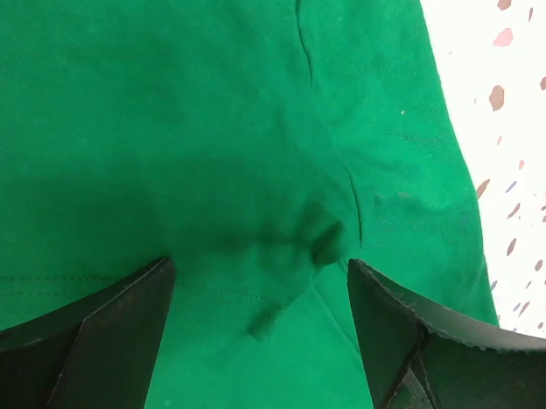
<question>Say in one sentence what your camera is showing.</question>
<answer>A green piece of fabric with stitched seams, probably a garment, lies on a white speckled surface beneath my two dark gripper fingers.</answer>
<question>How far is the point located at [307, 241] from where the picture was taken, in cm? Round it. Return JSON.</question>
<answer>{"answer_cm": 18}</answer>
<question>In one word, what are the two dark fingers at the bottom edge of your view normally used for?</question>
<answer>Gripping</answer>
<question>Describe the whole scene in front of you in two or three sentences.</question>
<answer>Green fabric that looks like a garment fills most of the view, with a line of stitching across its lower left and a curved seam towards the right. My two dark gripper fingers reach in from the bottom, with some folds in the fabric between and above them. Along the right side, a white surface with scattered brown and pinkish specks is visible.</answer>
